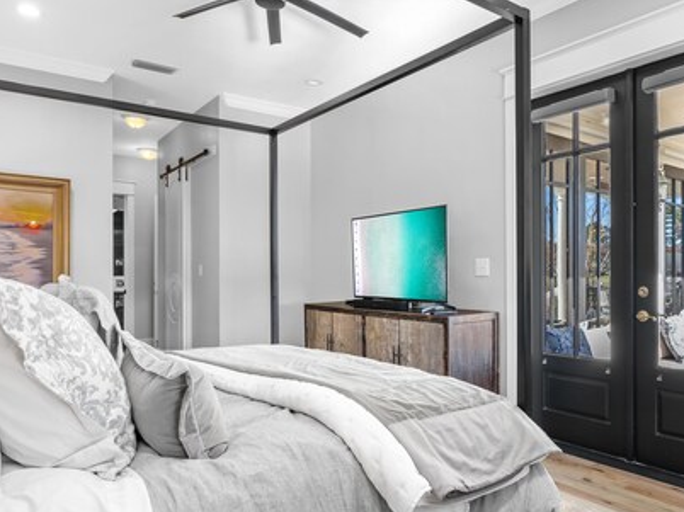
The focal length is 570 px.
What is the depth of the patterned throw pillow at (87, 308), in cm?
148.8
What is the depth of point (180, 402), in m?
1.29
